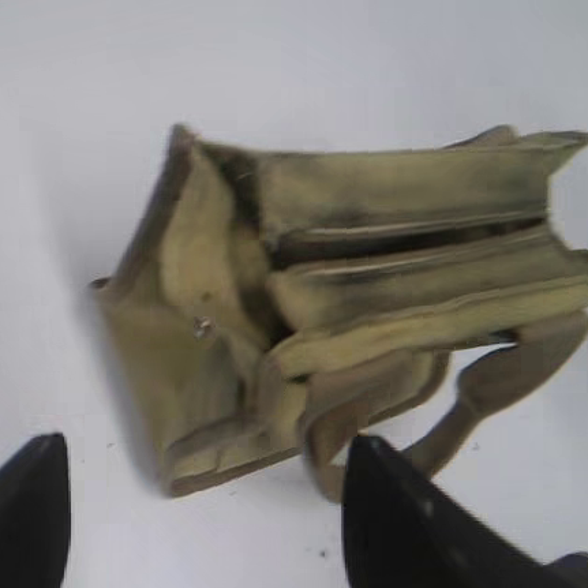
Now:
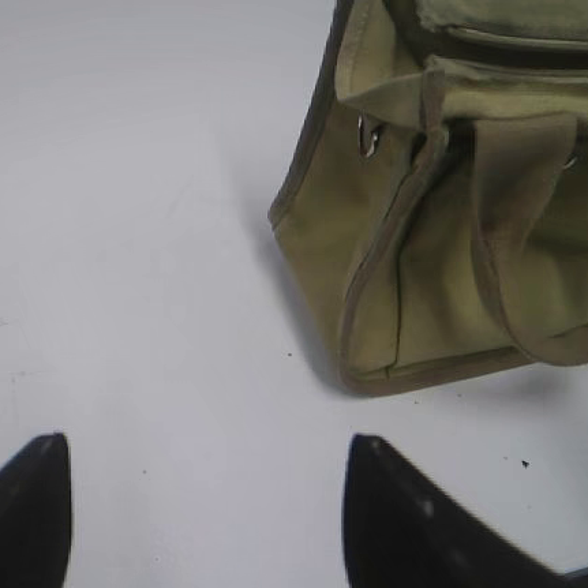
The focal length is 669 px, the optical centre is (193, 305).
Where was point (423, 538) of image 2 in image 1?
on the gripper
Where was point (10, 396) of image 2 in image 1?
out of view
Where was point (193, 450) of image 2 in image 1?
hidden
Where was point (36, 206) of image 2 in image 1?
out of view
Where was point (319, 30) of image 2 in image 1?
out of view
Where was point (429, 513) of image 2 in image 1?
on the gripper
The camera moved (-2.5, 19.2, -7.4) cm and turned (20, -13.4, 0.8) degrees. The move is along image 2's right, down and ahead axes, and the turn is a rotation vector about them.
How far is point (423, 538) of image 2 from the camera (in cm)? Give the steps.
Same point in image 1: it moves with the camera, so can't triangulate
Depth by eye ≈ 8.5 cm
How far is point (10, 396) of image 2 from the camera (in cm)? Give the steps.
Same point in image 1: out of view, so can't triangulate
Depth by eye ≈ 40.9 cm
